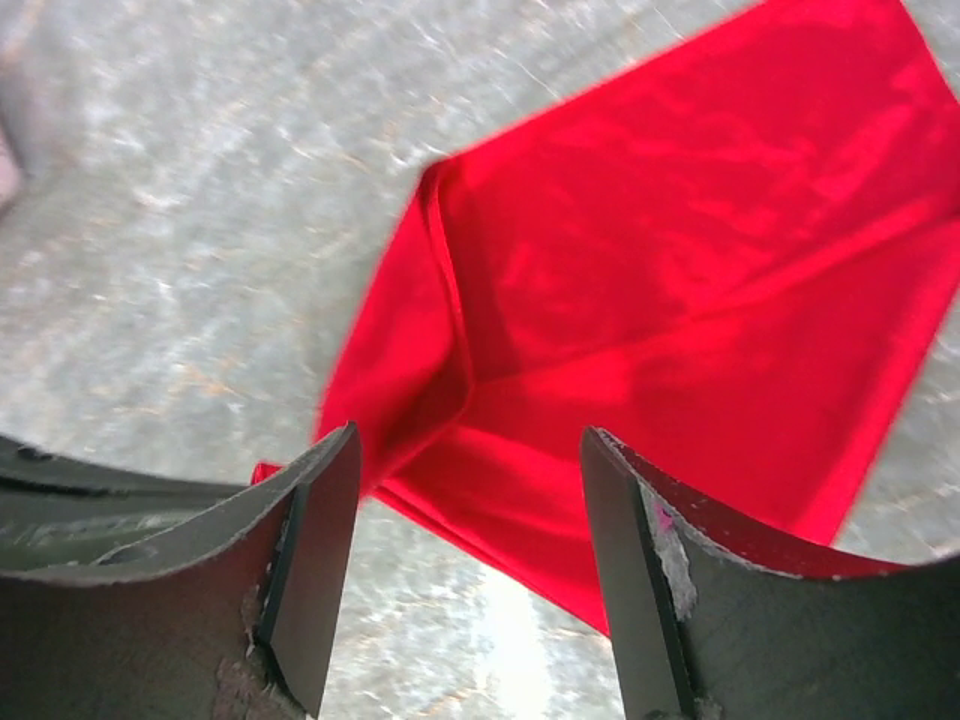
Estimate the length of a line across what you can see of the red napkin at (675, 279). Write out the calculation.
Actual size ≈ 24.7 cm
Opposite edges: (438, 162), (904, 392)
Size in pixels = √((904 − 438)² + (392 − 162)²) = 520 px
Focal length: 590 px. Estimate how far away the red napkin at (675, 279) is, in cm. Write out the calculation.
Distance = focal length × actual size / size in pixels = 590 × 24.7 / 520 = 28.0 cm
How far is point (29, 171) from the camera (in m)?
0.44
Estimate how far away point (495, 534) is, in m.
0.29
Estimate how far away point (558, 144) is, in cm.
30.1
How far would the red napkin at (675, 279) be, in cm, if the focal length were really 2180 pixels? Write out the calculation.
Distance = focal length × actual size / size in pixels = 2180 × 24.7 / 520 = 103.5 cm
